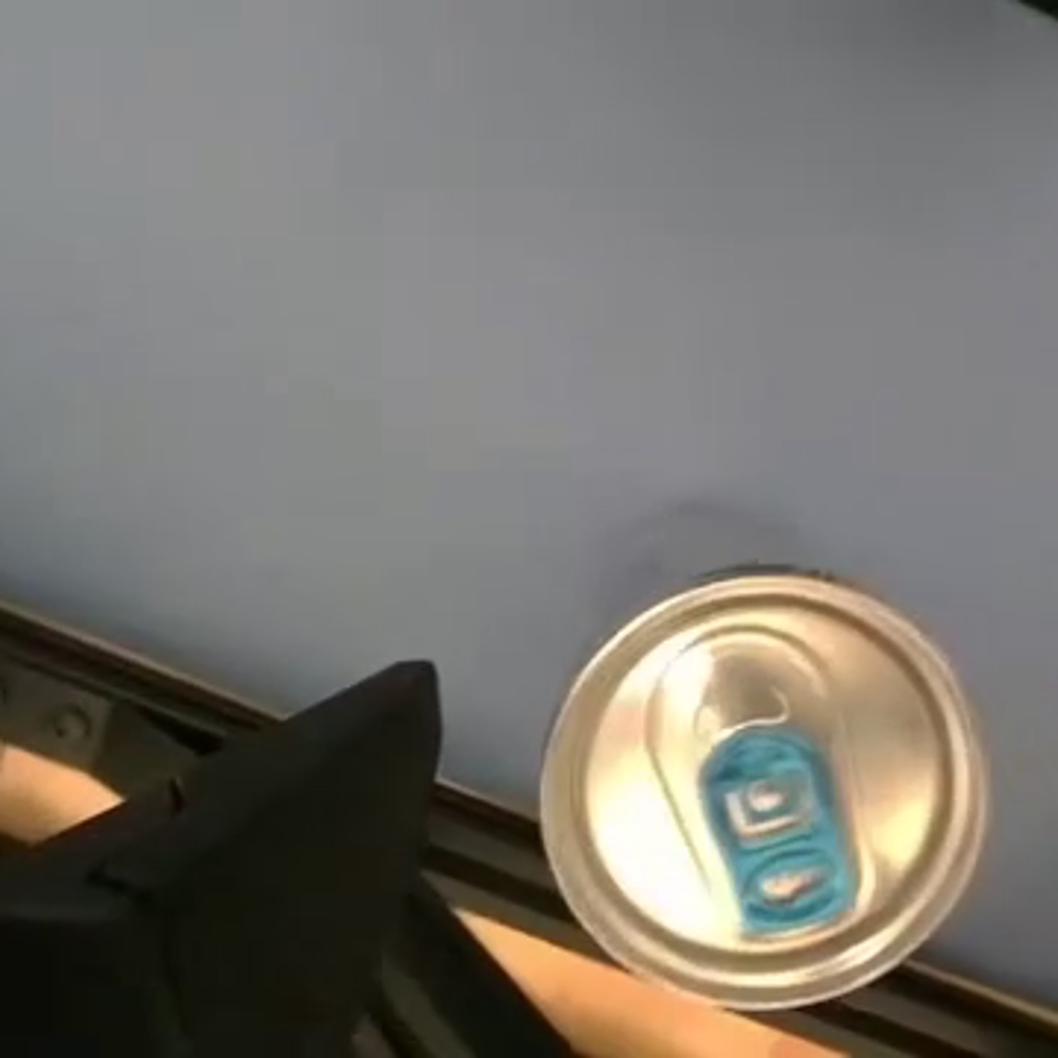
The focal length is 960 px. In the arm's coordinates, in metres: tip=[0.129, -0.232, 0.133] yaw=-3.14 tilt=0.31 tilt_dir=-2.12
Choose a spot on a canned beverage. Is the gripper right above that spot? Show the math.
Canned beverage: at (759, 792)
Where the gripper would land: (624, 568)
Gap right in the picture ≈ 0.005 m
Gap up in the picture ≈ -0.018 m
Picture right, in the arm's axes = (cos(yaw), sin(yaw)) = (cos(-3.14), sin(-3.14)) = (-1.000, -0.002)
Picture up, in the arm's axes = (-sin(yaw), cos(yaw)) = (0.002, -1.000)
Move = gap right * picture right + gap up * picture up = 0.005 * (-1.000, -0.002) + (-0.018) * (0.002, -1.000) = (-0.005, 0.018) m
Goal = tip + move = (0.129, -0.232) + (-0.005, 0.018) = (0.124, -0.214) m
Length of the move = sqrt((-0.005)^2 + 0.018^2) = 0.019 m
Lined up (within 0.02 m)? 0.019 < 0.02, so yes
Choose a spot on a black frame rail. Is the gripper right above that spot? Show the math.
Black frame rail: at (19, 706)
Where the gripper would land: (624, 568)
Gap right in the picture ≈ -0.142 m
Gap up in the picture ≈ -0.029 m
Picture right, in the arm's axes = (cos(yaw), sin(yaw)) = (cos(-3.14), sin(-3.14)) = (-1.000, -0.002)
Picture up, in the arm's axes = (-sin(yaw), cos(yaw)) = (0.002, -1.000)
Move = gap right * picture right + gap up * picture up = -0.142 * (-1.000, -0.002) + (-0.029) * (0.002, -1.000) = (0.142, 0.029) m
Goal = tip + move = (0.129, -0.232) + (0.142, 0.029) = (0.271, -0.203) m
Length of the move = sqrt(0.142^2 + 0.029^2) = 0.145 m
Lined up (within 0.02 m)? 0.145 >= 0.02, so no
